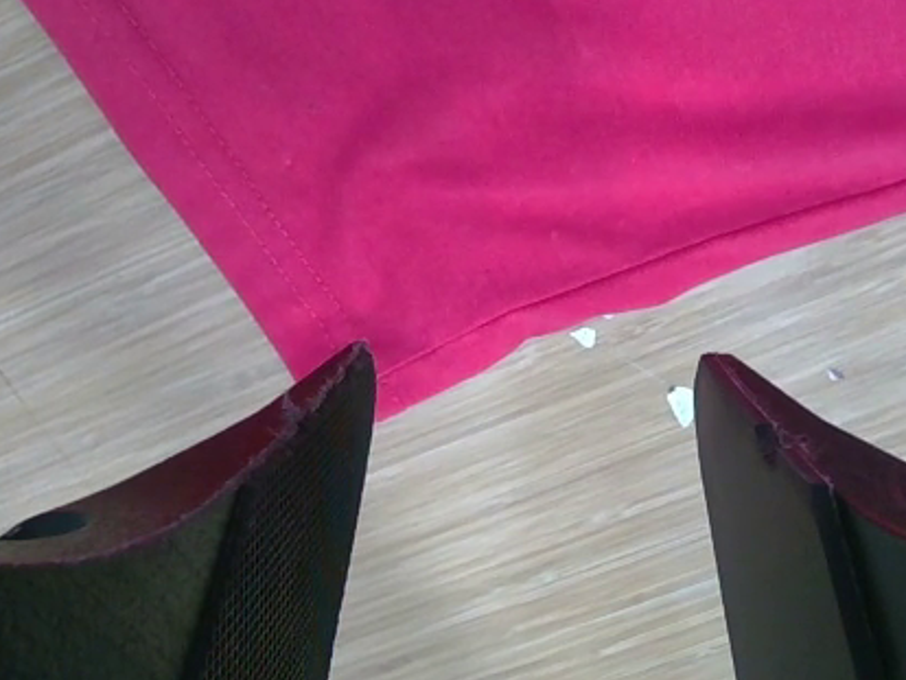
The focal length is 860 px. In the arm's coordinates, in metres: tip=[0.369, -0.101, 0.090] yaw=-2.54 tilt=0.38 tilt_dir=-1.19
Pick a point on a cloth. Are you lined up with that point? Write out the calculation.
Cloth: pixel (493, 36)
Where the gripper would land: (517, 188)
Offset right in the image ≈ -0.005 m
Offset up in the image ≈ 0.039 m
Image right, in the arm's axes = (cos(yaw), sin(yaw)) = (cos(-2.54), sin(-2.54)) = (-0.824, -0.566)
Image up, in the arm's axes = (-sin(yaw), cos(yaw)) = (0.566, -0.824)
Move = offset right × image right + offset up × image up = -0.005 × (-0.824, -0.566) + 0.039 × (0.566, -0.824) = (0.026, -0.029) m
New position = tip + move = (0.369, -0.101) + (0.026, -0.029) = (0.395, -0.130) m
Distance to move = √(0.026² + (-0.029)²) = 0.039 m
Lined up (within 0.02 m)? 0.039 ≥ 0.02, so no
